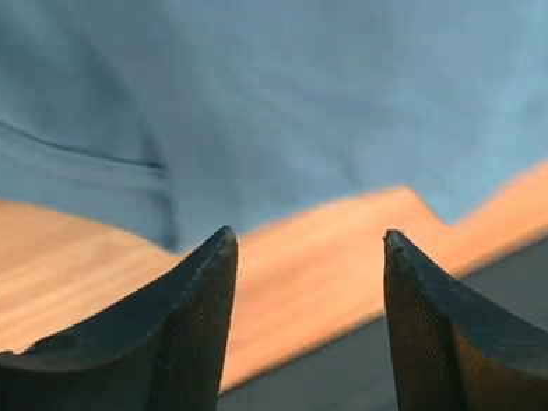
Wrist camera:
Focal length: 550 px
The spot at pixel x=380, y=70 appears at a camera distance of 7 in.
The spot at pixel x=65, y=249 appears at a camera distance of 7 in.
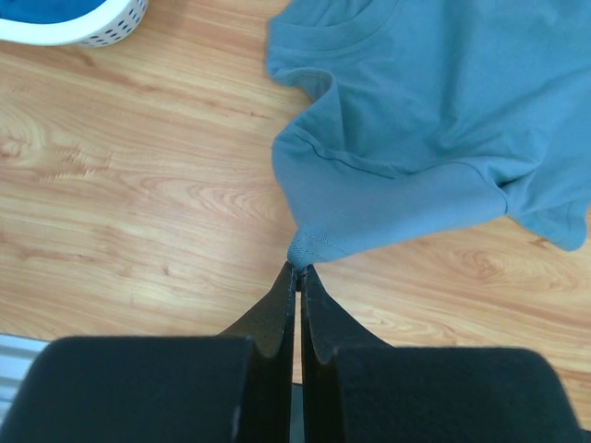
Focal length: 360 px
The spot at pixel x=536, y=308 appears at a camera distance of 16 in.
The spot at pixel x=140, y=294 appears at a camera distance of 13 in.
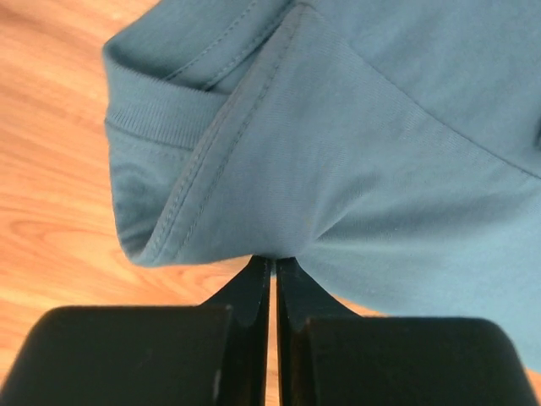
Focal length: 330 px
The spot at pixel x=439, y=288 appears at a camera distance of 7 in.
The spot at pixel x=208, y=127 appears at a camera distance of 5 in.
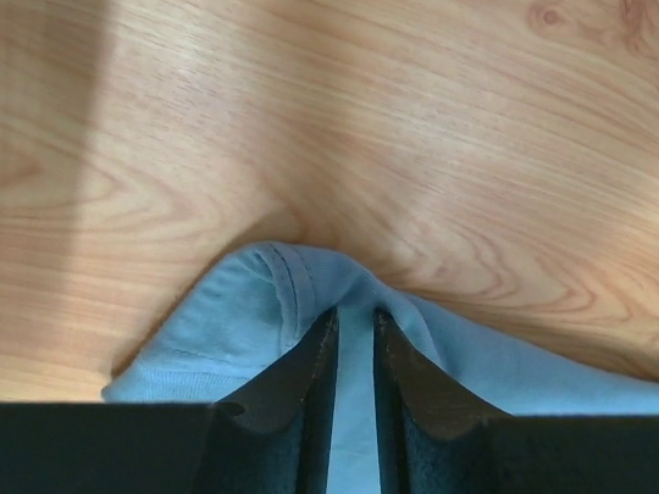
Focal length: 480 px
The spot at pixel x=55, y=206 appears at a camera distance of 5 in.
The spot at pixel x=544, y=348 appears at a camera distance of 7 in.
